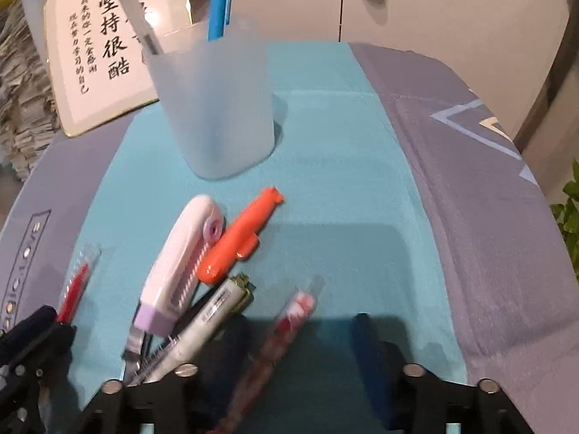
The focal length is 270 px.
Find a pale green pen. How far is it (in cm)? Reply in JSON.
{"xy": [211, 314], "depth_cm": 11.4}
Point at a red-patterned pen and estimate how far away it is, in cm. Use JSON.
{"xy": [288, 327], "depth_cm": 12.0}
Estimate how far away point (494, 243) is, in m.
0.145
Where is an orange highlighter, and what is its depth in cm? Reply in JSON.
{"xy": [241, 233], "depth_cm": 13.9}
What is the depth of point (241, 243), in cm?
13.9
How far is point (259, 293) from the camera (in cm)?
13.3
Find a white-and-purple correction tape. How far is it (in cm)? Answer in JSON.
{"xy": [180, 267], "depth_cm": 11.8}
